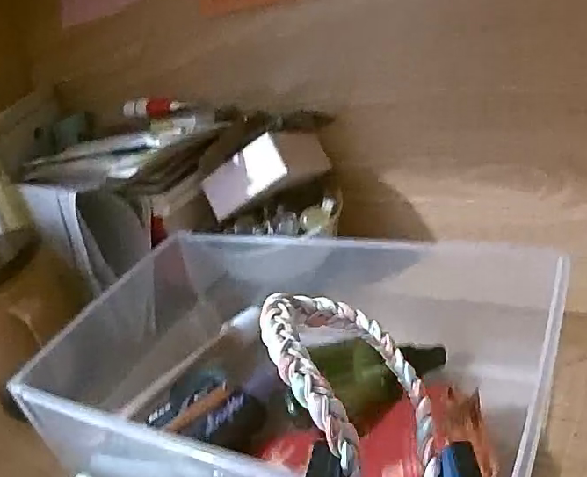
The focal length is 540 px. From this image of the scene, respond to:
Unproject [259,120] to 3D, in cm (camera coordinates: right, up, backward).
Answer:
(-2.7, 8.9, -40.5)

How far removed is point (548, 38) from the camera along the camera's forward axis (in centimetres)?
31.0

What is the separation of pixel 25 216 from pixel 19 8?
11.47 inches

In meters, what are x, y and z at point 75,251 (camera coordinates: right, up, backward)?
(-0.159, -0.005, -0.373)

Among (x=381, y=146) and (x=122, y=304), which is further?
(x=381, y=146)

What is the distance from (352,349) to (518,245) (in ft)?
0.62

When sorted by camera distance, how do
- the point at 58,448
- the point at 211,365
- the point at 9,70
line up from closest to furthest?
1. the point at 58,448
2. the point at 211,365
3. the point at 9,70

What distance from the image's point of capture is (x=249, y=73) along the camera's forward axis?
434 millimetres

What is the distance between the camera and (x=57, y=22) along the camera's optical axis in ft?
1.66

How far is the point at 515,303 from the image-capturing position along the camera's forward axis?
0.27 m

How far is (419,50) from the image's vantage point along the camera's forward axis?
1.179 feet

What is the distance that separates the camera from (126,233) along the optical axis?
39.2 centimetres

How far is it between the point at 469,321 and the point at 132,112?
364mm

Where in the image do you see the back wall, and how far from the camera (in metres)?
[573,95], 0.319 metres

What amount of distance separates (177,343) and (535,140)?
11.17 inches

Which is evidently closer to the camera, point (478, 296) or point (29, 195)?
point (478, 296)

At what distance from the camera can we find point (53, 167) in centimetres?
42.7

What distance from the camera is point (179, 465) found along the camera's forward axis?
203 mm
